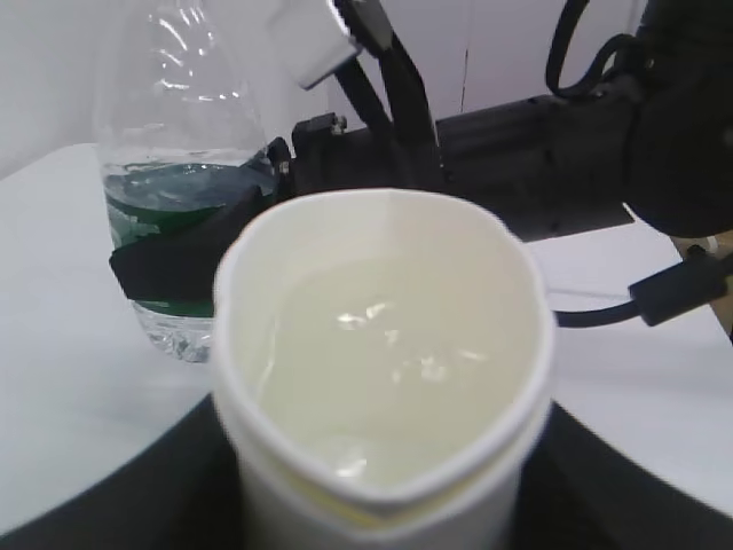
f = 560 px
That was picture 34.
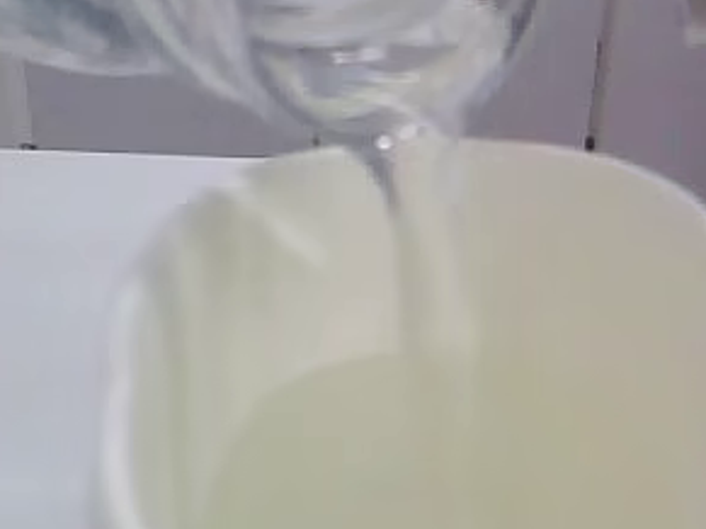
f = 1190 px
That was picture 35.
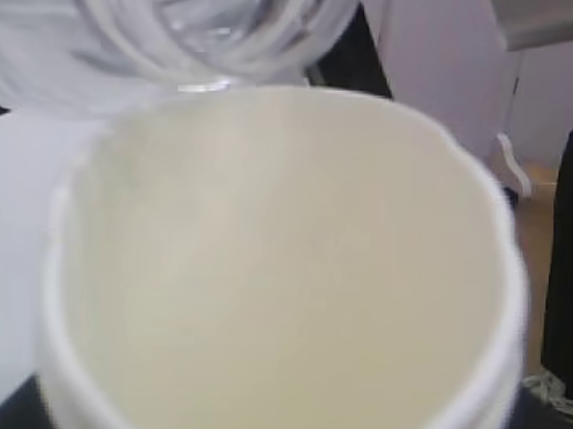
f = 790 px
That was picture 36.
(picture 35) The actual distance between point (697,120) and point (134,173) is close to 1.533 meters.
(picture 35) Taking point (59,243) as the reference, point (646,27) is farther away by 1.329 meters.
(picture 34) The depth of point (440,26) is 1.554 meters.
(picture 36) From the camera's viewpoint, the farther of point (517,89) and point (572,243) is point (517,89).
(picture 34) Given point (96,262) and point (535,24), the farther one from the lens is point (535,24).
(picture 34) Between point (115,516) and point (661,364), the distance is 0.303 meters.
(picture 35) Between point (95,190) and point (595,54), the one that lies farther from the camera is point (595,54).
